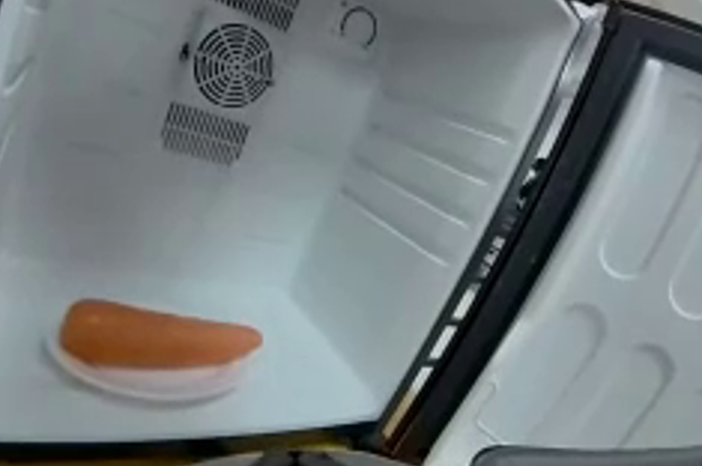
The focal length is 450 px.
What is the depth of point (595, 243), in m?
0.312
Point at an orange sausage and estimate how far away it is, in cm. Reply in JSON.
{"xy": [97, 330], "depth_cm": 31.8}
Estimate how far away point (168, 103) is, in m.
0.416
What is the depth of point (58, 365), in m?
0.306
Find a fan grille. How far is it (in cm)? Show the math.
Position in the image: (231, 61)
Endpoints: (228, 24), (236, 105)
Apparent span = √((236 − 228)² + (105 − 24)²) = 81 px
Real span ≈ 7.9 cm
Depth = focal length × real span / apparent span = 450 × 7.9 / 81 = 43.9 cm
